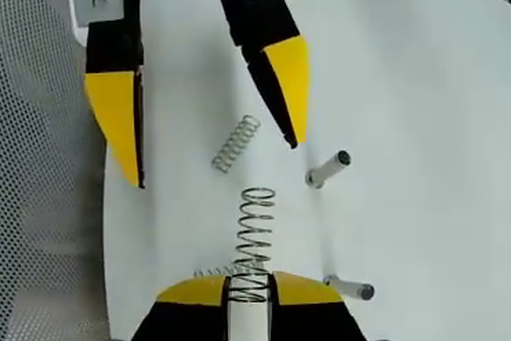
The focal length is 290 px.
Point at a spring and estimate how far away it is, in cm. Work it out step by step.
Pixel: (242, 135)
Endpoints: (218, 168), (254, 117)
Size in pixels = sqrt((254 - 218)**2 + (168 - 117)**2) = 62 px
Actual size ~ 5.4 cm
Distance = focal length * actual size / size in pixels = 290 * 5.4 / 62 = 25.3 cm
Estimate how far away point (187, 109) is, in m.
0.249
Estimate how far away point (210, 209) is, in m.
0.221
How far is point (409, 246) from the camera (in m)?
0.229
